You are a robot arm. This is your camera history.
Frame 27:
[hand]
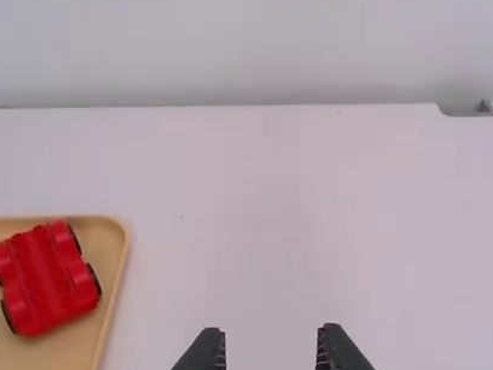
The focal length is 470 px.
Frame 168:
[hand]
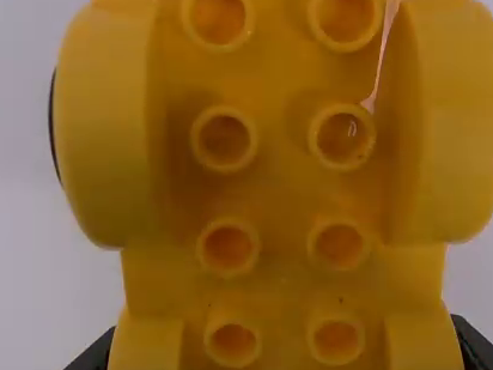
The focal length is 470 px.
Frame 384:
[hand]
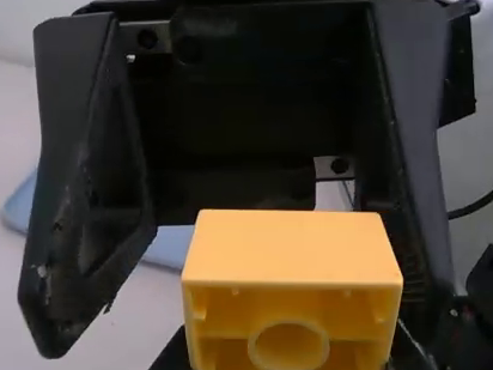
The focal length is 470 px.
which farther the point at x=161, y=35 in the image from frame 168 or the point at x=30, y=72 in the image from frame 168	point at x=30, y=72 in the image from frame 168
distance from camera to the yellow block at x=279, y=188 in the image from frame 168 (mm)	68
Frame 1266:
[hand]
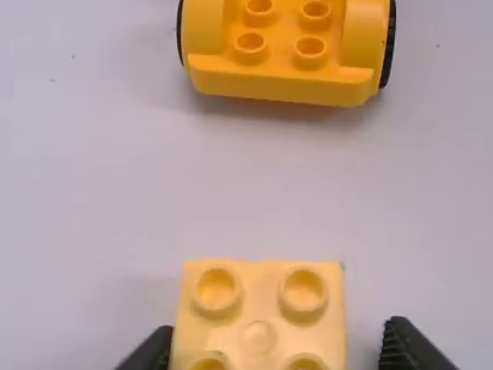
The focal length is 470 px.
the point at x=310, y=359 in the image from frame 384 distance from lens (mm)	72
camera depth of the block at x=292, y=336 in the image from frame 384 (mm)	74
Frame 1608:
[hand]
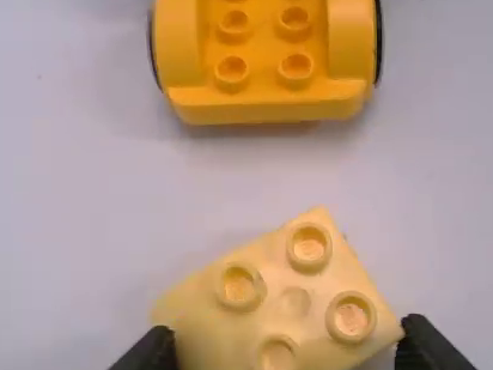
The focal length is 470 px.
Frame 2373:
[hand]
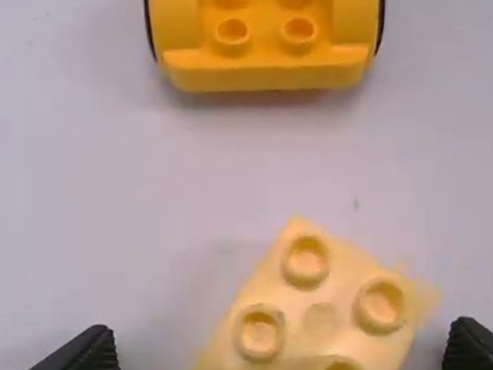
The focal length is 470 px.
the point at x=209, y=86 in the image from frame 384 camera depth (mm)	134
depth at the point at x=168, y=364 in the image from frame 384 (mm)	74
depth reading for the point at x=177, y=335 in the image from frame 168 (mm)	74
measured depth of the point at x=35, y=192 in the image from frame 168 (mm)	178
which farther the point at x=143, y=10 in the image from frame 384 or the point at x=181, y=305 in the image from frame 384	point at x=181, y=305 in the image from frame 384
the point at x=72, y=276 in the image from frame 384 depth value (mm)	84
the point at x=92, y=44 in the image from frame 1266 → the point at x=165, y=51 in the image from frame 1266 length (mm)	27
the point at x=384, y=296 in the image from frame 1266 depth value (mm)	110
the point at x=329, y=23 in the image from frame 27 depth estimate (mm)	522
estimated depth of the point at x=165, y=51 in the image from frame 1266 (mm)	161
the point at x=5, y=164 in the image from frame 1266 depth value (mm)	139
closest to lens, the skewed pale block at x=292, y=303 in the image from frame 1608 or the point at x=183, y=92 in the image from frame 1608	skewed pale block at x=292, y=303 in the image from frame 1608
